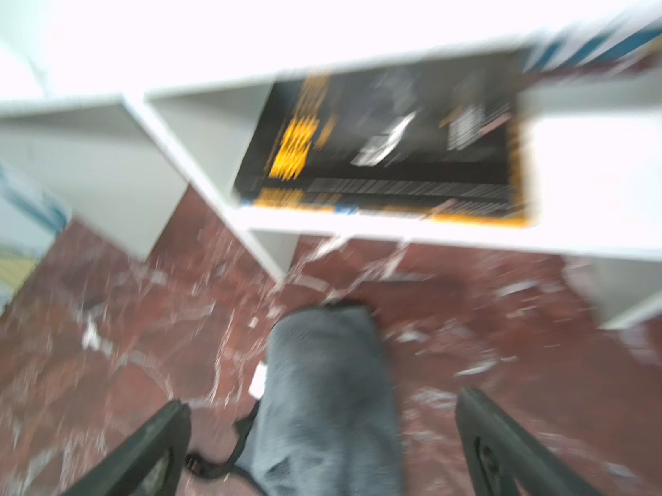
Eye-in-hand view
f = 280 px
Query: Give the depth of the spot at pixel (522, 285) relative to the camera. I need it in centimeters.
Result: approx. 28.9 centimeters
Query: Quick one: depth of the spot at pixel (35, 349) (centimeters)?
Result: approx. 40.3 centimeters
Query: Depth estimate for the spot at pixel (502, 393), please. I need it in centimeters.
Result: approx. 24.9 centimeters
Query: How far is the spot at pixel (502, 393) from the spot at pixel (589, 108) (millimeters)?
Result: approx. 218 millimeters
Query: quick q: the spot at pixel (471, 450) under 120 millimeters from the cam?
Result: yes
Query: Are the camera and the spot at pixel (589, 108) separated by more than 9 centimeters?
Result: yes
